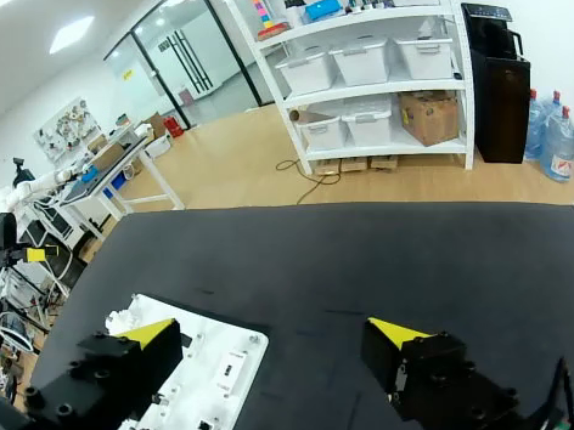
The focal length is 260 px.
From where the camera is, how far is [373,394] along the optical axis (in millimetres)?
192

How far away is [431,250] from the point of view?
11.07 inches

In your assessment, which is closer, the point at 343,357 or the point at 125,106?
the point at 343,357

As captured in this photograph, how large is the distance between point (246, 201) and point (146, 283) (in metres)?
1.35

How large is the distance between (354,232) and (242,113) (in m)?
3.31

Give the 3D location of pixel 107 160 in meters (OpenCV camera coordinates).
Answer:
(-1.360, -0.442, 1.591)

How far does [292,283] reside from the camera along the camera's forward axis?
12.88 inches

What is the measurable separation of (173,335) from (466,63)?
4.863 ft

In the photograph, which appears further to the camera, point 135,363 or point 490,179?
point 490,179

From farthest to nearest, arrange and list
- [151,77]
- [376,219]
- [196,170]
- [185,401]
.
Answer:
[151,77], [196,170], [376,219], [185,401]

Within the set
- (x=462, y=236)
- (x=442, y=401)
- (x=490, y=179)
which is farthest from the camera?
(x=490, y=179)

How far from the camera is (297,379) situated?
231 millimetres

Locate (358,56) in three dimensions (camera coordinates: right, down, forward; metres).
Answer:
(0.362, -0.819, 1.102)

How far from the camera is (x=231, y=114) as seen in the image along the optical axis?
3.38 metres

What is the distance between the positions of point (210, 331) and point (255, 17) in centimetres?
155.3

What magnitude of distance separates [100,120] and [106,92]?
0.47 meters

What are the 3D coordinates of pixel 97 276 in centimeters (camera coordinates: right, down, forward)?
(-51.0, 15.5, 54.3)

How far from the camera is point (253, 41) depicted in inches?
45.91

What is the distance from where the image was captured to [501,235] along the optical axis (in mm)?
247

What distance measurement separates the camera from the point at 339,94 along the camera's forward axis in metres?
1.29

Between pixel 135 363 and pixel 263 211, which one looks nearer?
pixel 135 363

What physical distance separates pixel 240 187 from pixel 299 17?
1.27 meters

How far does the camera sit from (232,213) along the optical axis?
498mm
